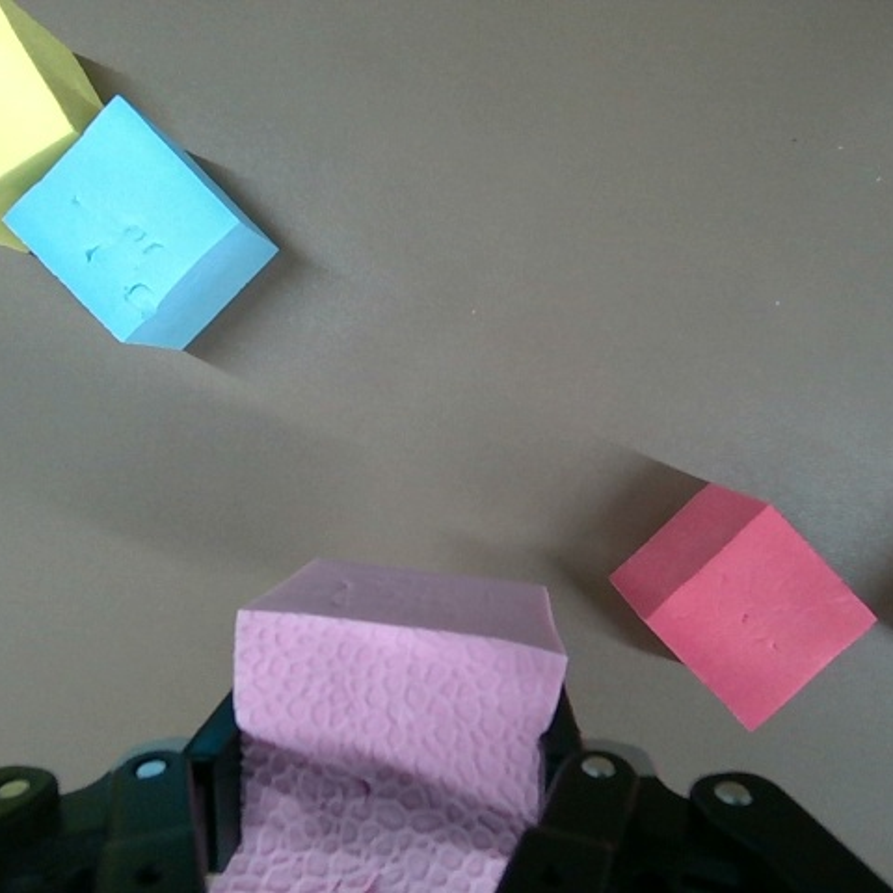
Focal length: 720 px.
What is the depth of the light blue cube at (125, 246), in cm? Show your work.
True size: about 6.3 cm
Opposite edges: (75, 297), (202, 170)
Apparent size = sqrt((202 - 75)^2 + (297 - 170)^2) = 180 px
Distance = focal length * true size / apparent size = 720 * 6.3 / 180 = 25.2 cm
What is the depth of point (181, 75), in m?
0.301
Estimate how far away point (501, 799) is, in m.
0.118
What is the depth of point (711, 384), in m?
0.309
